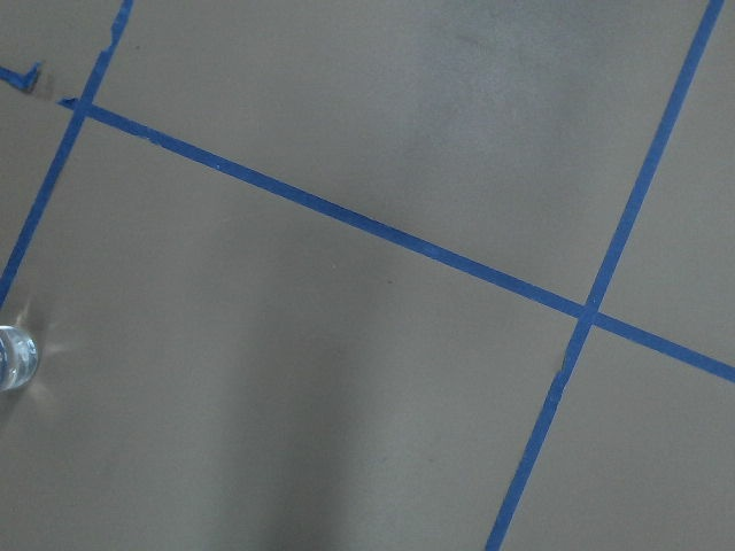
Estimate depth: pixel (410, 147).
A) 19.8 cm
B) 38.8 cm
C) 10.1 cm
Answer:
B
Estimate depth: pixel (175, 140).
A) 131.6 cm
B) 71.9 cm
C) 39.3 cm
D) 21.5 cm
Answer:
C
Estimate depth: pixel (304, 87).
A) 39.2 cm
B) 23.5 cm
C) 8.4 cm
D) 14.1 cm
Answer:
A
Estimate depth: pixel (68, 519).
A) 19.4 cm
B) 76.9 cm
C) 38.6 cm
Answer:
C
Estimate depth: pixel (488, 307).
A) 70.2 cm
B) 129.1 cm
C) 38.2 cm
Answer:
C
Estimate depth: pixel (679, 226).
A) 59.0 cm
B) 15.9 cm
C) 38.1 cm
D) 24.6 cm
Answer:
C
